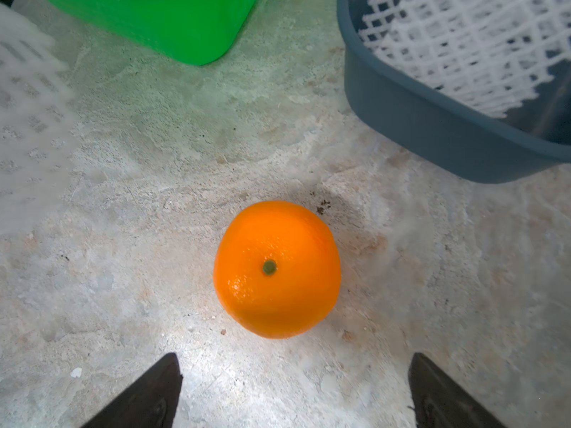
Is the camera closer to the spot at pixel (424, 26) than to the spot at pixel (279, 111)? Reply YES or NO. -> YES
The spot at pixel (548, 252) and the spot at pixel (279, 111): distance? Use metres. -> 0.211m
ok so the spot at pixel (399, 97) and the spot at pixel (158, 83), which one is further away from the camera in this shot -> the spot at pixel (158, 83)
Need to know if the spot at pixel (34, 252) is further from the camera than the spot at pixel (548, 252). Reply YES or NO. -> YES
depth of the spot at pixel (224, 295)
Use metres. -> 0.129m
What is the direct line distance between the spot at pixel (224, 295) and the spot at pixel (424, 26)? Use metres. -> 0.178m
